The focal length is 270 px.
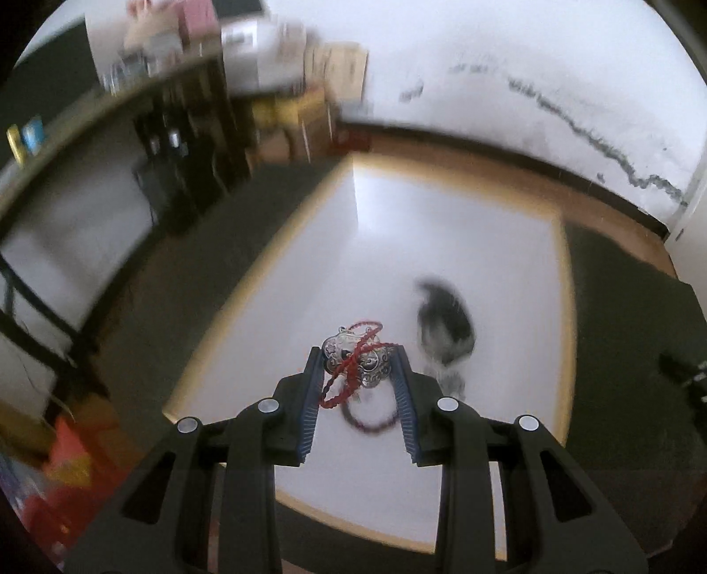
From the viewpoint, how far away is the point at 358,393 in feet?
0.81

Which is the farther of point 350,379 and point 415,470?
point 415,470

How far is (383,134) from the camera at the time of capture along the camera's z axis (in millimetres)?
1486

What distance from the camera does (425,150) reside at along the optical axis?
4.543 ft

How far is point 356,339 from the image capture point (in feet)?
0.40

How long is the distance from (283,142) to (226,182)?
12.37 inches

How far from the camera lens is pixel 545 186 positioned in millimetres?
1176

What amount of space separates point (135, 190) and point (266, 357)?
1.19m

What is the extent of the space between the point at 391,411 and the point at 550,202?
143.6 cm

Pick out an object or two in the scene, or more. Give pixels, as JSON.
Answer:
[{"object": "red cord", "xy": [353, 362]}, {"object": "dark bead bracelet", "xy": [368, 420]}, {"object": "yellow box", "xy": [229, 305]}]

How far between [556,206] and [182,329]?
156.7 cm

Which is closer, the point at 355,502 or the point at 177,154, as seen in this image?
the point at 355,502

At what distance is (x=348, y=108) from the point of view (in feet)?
4.66

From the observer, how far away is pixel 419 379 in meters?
0.09

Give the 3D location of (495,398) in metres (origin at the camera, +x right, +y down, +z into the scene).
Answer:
(0.142, 0.114, 0.229)

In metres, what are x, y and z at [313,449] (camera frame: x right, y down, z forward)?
(-0.038, 0.151, 0.216)

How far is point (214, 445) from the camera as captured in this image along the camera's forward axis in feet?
0.20

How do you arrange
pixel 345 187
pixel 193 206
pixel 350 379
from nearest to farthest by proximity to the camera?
1. pixel 350 379
2. pixel 345 187
3. pixel 193 206
